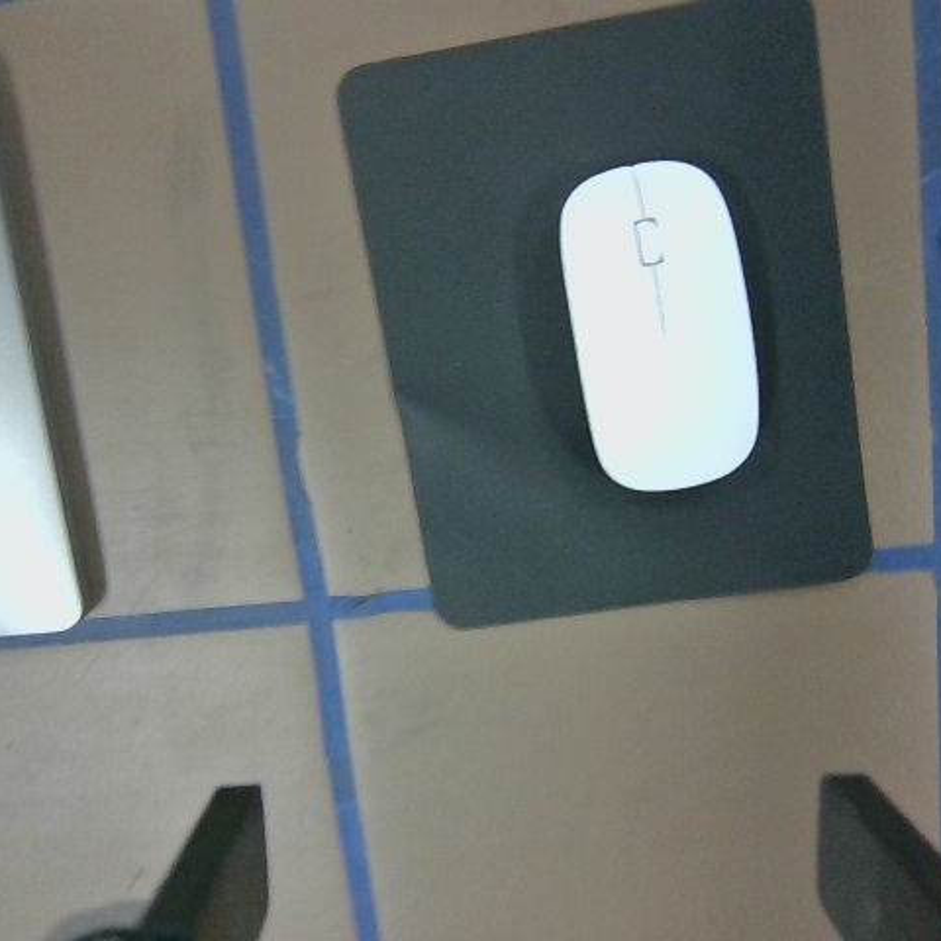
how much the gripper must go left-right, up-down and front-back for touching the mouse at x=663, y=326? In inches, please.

right by 2.0 inches, then up by 3.6 inches, then forward by 5.7 inches

